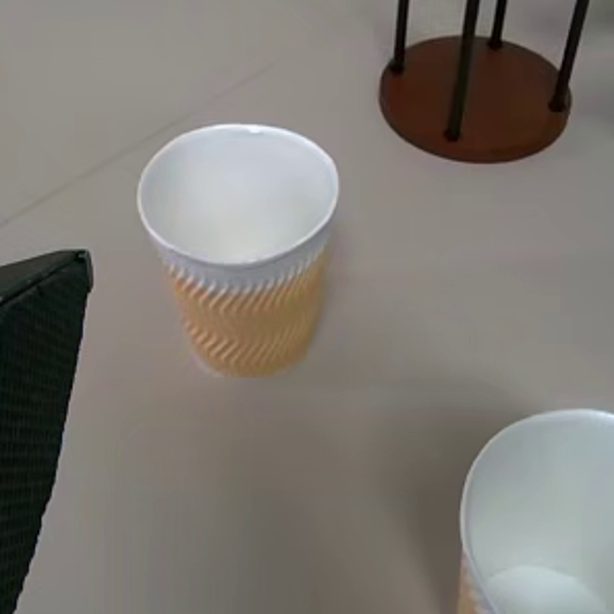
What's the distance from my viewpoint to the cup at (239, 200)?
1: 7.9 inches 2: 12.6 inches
2
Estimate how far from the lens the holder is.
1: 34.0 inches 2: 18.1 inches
2
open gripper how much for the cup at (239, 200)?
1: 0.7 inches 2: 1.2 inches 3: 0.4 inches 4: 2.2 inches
4
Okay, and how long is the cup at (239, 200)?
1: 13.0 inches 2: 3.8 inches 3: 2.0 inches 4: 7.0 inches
2
